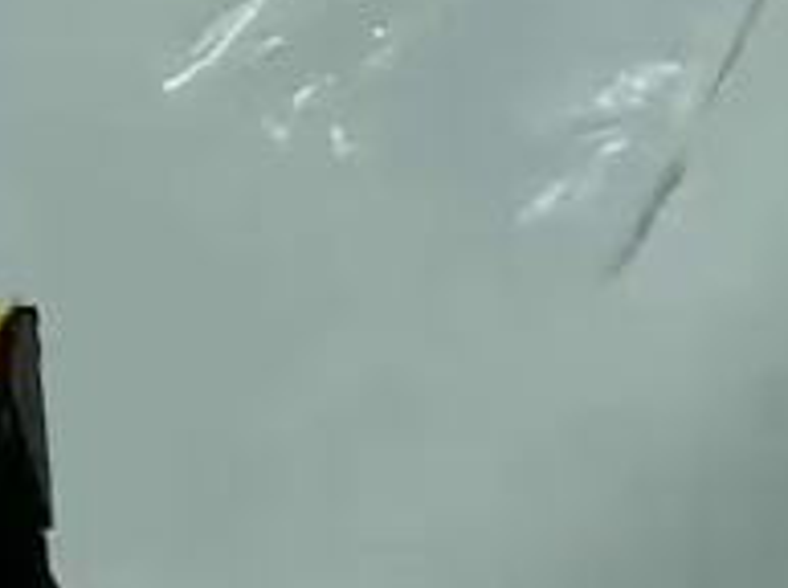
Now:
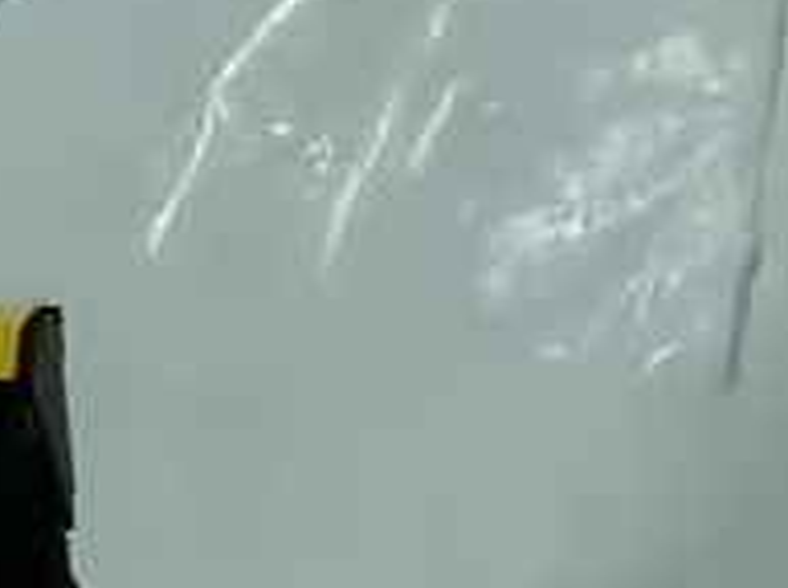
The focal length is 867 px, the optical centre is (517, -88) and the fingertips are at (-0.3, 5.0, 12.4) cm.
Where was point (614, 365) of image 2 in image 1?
[529, 256]
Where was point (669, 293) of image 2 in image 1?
[591, 208]
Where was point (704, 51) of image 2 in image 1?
[678, 25]
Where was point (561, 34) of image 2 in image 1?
out of view
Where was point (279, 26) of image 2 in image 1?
out of view
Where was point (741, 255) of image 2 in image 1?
[660, 188]
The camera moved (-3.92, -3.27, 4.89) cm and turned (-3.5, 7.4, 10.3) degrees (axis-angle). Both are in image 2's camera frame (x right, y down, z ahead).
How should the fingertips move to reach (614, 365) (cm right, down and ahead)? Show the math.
Match in image 1: (529, 256)
Lens distortion: too large to triangulate
Depth by eye ≈ 21.2 cm
Right of the camera ≈ 2.7 cm
Down from the camera ≈ 12.3 cm
Offset = (right, down, depth) - fingertips = (2.7, 12.3, 21.2) - (-0.3, 5.0, 12.4) = (3.0, 7.3, 8.8) cm
Between the fingers? no
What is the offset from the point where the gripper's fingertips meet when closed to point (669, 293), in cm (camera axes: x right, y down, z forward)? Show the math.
Match in image 1: (591, 208)
Lens distortion: too large to triangulate
Depth by eye ≈ 22.6 cm
Right of the camera ≈ 4.3 cm
Down from the camera ≈ 10.8 cm
Offset = (right, down, depth) - fingertips = (4.3, 10.8, 22.6) - (-0.3, 5.0, 12.4) = (4.6, 5.8, 10.2) cm
Between the fingers? no
